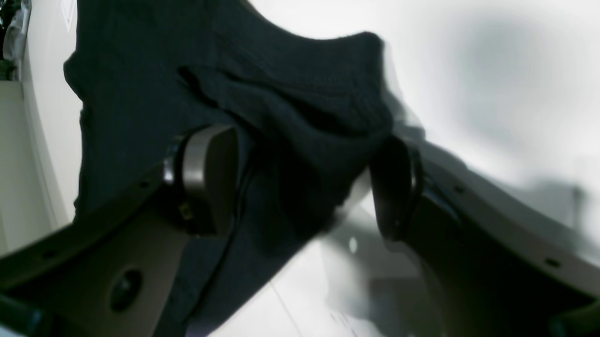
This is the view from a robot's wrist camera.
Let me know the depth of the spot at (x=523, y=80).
9.8 cm
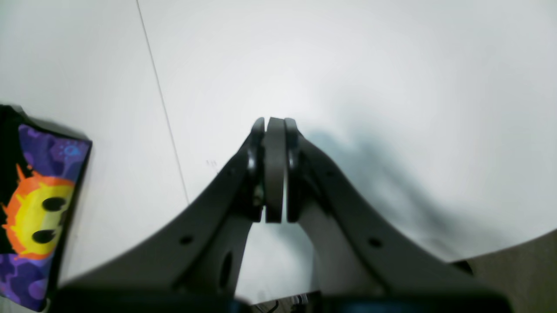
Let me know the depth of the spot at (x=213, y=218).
6.5 cm
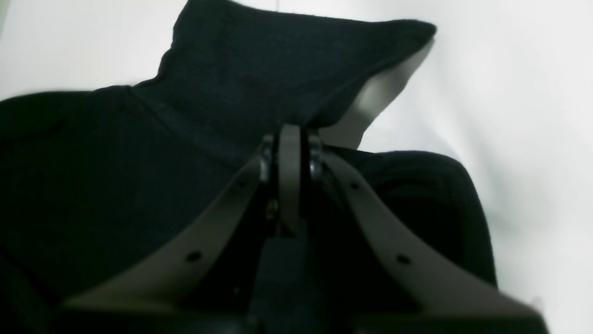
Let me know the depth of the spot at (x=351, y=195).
7.9 cm
